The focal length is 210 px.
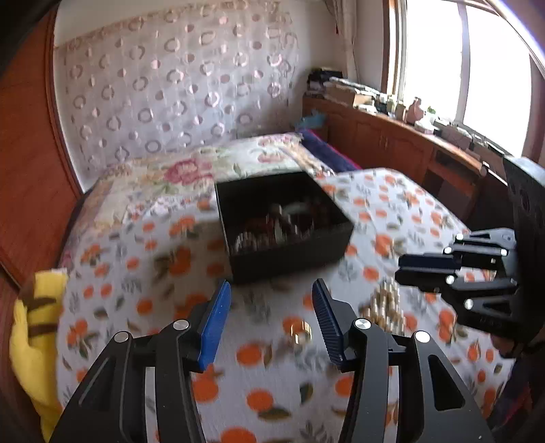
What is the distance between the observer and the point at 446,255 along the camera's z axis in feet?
0.439

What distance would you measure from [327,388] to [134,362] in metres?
0.150

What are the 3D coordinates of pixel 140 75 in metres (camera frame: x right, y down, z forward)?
(-1.140, -1.356, 1.155)

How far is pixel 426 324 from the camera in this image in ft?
0.543

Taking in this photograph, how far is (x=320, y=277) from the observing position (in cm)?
22.0

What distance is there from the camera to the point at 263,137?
131.3 cm

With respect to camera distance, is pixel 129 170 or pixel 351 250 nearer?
pixel 351 250

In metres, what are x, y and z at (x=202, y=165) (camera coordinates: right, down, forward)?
(-0.371, -0.357, 1.036)

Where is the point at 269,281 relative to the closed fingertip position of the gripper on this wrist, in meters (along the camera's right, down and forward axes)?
(-0.002, 0.018, 0.086)

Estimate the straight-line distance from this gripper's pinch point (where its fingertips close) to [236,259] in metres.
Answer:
0.055

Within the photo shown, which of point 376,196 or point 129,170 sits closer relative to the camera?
point 376,196

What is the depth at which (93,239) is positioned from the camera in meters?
0.260

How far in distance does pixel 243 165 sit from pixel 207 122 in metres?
1.120

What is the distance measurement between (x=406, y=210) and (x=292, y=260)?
254mm

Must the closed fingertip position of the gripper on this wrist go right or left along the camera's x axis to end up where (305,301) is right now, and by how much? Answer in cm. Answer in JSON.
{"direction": "right", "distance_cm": 3.3}

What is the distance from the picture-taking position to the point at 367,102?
1.419 metres

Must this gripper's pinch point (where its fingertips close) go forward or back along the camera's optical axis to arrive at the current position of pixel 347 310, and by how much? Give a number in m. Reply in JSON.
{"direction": "back", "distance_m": 0.044}

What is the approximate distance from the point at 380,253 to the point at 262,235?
15.2 centimetres

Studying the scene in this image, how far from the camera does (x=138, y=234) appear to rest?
0.270m

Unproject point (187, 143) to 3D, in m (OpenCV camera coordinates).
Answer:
(-0.824, -0.860, 1.795)

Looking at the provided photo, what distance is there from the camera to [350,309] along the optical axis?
0.287ft

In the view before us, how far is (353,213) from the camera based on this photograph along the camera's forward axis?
30.2 cm

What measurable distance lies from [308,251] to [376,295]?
0.091 m

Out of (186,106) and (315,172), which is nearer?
(315,172)

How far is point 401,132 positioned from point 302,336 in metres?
1.475

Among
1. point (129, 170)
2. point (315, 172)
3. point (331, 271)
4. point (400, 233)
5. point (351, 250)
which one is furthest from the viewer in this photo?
point (129, 170)

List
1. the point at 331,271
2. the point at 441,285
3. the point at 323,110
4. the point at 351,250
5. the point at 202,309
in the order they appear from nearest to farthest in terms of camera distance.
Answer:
the point at 202,309
the point at 441,285
the point at 331,271
the point at 351,250
the point at 323,110
